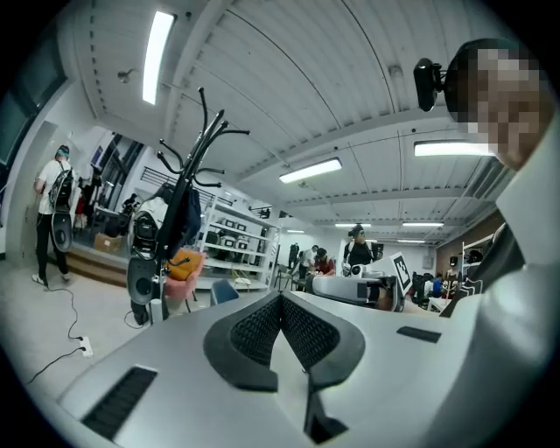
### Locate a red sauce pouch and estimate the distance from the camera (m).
not found

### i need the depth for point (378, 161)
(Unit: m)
1.80 m

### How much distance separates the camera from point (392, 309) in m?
0.13 m

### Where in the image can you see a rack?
(176, 199)

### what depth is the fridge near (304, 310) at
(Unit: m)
not in frame

